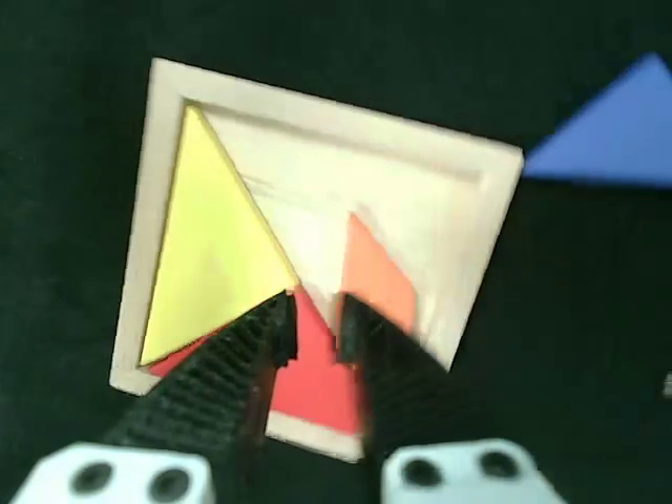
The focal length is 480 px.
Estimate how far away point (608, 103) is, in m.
0.144
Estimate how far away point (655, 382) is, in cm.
17.1
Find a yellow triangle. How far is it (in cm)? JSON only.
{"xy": [223, 263], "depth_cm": 17.4}
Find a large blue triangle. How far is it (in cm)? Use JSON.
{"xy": [616, 141], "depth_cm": 14.7}
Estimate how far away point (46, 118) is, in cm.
17.1
